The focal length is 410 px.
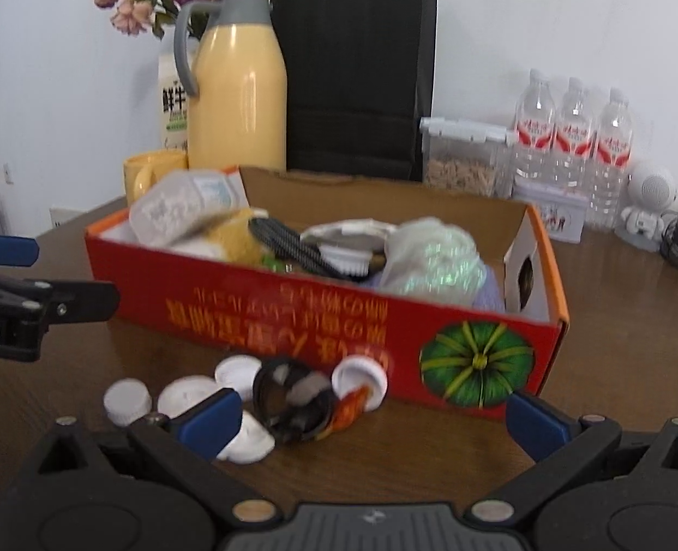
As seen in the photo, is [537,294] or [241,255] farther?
[241,255]

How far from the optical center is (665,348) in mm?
263

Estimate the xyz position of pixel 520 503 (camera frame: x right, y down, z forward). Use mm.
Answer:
(29, 37, 54)

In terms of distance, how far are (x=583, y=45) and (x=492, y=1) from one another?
156 mm

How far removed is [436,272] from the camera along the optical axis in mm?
212

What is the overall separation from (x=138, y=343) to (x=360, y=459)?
18.1 centimetres

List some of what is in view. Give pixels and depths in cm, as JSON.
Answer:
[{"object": "red cardboard box", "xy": [321, 311], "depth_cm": 21.3}, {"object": "iridescent bag", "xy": [432, 257], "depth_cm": 21.5}, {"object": "black brush", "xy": [293, 243], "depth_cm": 26.5}, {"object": "snack jar", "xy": [462, 156], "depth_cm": 48.9}]

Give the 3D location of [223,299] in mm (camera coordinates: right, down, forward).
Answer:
(-69, 14, 234)

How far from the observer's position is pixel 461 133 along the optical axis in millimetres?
471

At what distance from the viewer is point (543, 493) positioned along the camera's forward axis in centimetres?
5.5

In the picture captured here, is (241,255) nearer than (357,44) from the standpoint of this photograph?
Yes

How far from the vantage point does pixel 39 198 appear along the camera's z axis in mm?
1156

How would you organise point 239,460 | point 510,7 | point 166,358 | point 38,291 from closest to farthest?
1. point 38,291
2. point 239,460
3. point 166,358
4. point 510,7

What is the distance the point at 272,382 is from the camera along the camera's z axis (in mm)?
220

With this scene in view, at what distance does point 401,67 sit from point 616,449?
0.53m

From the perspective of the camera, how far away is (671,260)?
448 millimetres

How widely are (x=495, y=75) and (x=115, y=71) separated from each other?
0.87m

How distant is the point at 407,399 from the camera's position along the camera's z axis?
221mm
